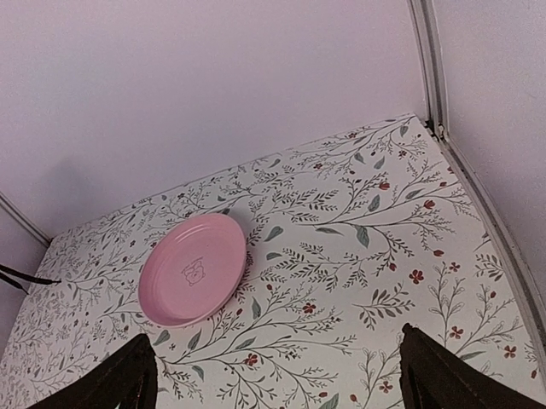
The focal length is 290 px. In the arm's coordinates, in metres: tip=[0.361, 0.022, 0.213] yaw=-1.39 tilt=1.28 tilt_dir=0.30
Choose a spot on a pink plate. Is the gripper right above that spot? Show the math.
Pink plate: pixel (192, 272)
Spot straight below the gripper: (360, 402)
Offset right in the picture ≈ -0.217 m
Offset up in the picture ≈ 0.207 m
Picture right, in the arm's axes = (cos(yaw), sin(yaw)) = (cos(-1.39), sin(-1.39)) = (0.180, -0.984)
Picture up, in the arm's axes = (-sin(yaw), cos(yaw)) = (0.984, 0.180)
Move = offset right × picture right + offset up × picture up = -0.217 × (0.180, -0.984) + 0.207 × (0.984, 0.180) = (0.165, 0.251) m
Target = tip + move = (0.361, 0.022) + (0.165, 0.251) = (0.526, 0.273) m
Distance to move = √(0.165² + 0.251²) = 0.300 m
Lined up (within 0.02 m)? 0.300 ≥ 0.02, so no
